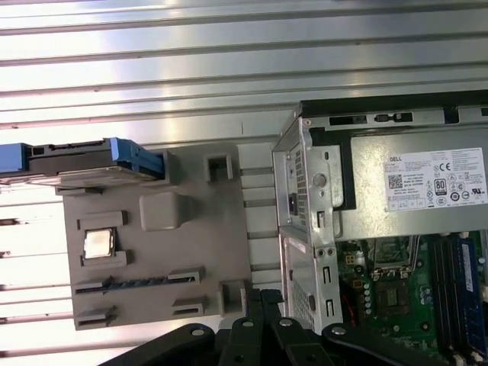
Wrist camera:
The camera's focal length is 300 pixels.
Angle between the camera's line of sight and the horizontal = 86 degrees
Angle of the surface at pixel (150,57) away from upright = 90 degrees
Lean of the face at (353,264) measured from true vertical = 88 degrees
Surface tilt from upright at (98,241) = 79 degrees
